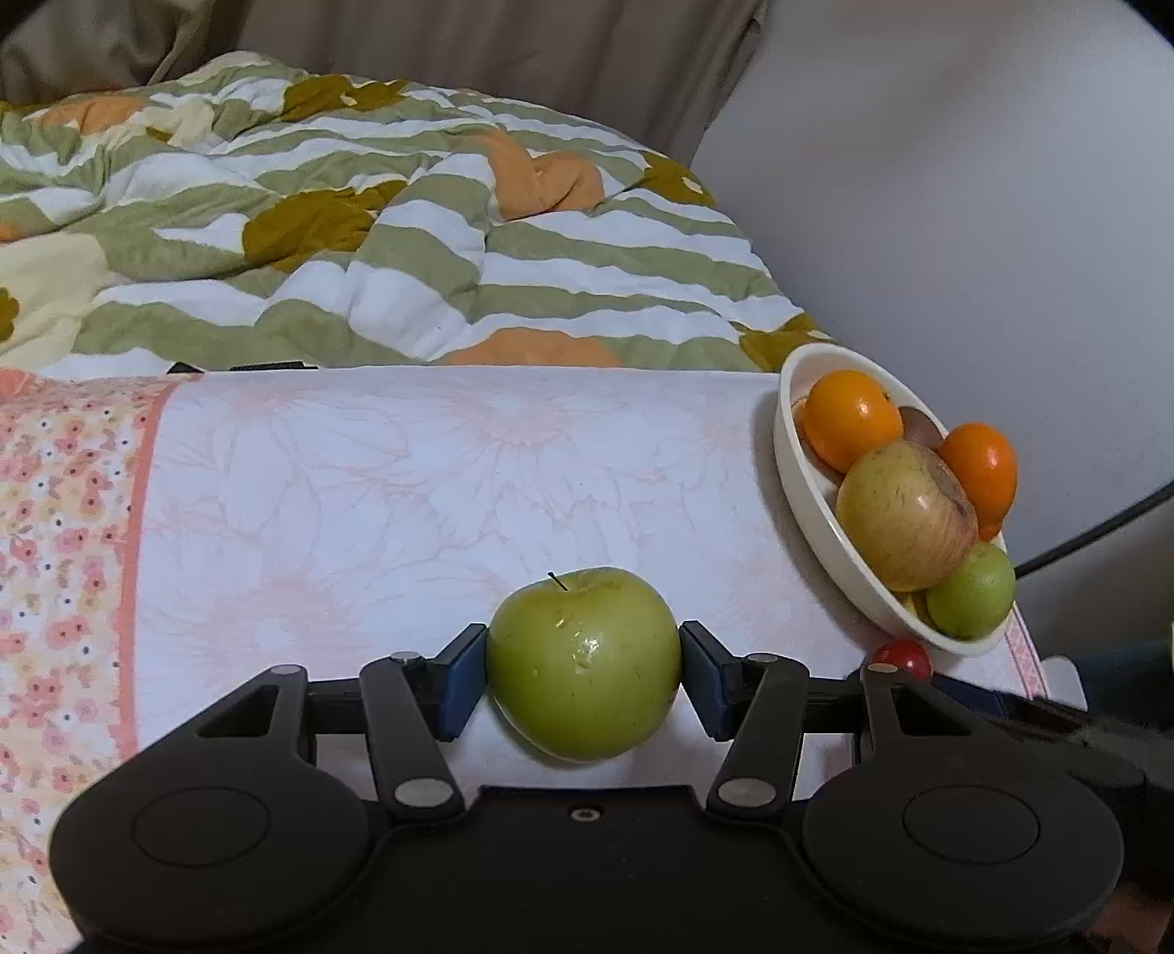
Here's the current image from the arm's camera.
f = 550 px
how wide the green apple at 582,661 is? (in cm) A gripper closing on the green apple at 582,661 needs an opening of about 5.0 centimeters.
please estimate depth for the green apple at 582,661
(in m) The green apple at 582,661 lies at roughly 0.124 meters from the camera.
